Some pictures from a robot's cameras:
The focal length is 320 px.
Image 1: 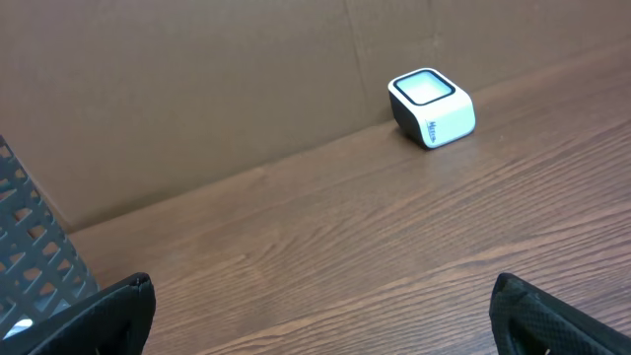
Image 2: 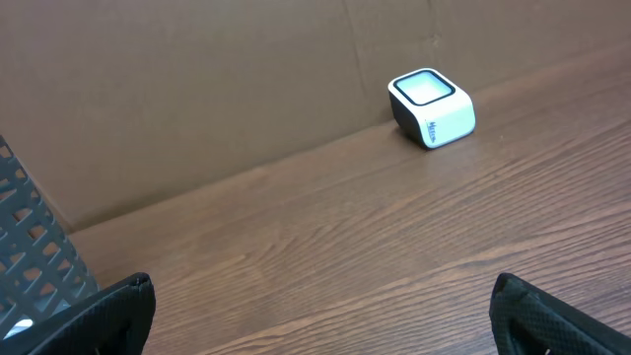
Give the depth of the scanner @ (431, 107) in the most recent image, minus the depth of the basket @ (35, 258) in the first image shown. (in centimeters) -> 19 centimetres.
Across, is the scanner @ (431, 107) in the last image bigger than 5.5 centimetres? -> Yep.
